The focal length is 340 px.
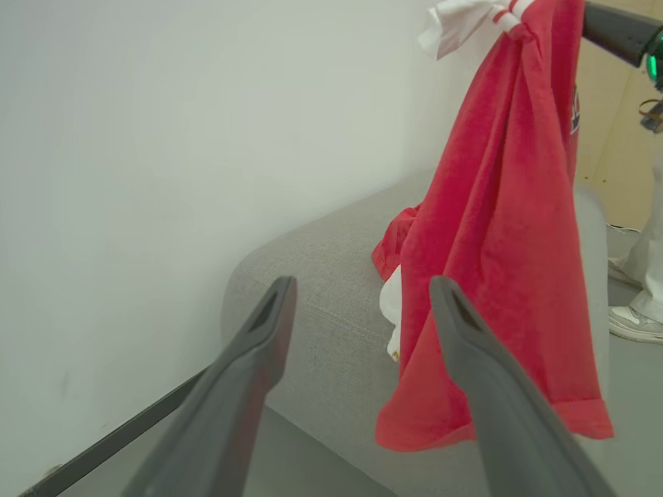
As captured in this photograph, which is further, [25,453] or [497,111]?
[25,453]

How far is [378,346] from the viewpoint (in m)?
0.40

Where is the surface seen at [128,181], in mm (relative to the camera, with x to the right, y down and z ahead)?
(-282, -93, 498)

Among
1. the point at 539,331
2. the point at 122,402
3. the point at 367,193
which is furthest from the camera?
the point at 367,193

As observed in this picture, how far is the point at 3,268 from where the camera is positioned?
16.66 inches

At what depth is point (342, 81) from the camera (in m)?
0.76

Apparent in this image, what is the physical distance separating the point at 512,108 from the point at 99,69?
47.5cm

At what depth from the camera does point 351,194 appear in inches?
36.97

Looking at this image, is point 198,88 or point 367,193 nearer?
point 198,88

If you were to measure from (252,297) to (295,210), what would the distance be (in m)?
0.32

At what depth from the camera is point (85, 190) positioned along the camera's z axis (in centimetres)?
46.3

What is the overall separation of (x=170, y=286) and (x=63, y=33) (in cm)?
37.8

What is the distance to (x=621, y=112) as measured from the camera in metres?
1.27

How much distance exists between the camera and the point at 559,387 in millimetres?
191

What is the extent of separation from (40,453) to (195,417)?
66.9 cm

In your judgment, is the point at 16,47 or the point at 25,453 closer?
the point at 16,47

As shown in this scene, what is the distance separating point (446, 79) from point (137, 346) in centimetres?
121.8

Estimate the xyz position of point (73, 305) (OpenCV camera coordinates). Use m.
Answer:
(-0.355, 0.078, 0.499)

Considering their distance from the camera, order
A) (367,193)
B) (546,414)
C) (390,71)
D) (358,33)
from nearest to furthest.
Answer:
1. (546,414)
2. (358,33)
3. (390,71)
4. (367,193)

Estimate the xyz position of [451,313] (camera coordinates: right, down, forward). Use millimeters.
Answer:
(32, 17, 88)

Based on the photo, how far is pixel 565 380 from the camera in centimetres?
18.8

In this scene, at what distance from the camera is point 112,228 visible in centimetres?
50.4

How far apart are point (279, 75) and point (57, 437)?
687mm
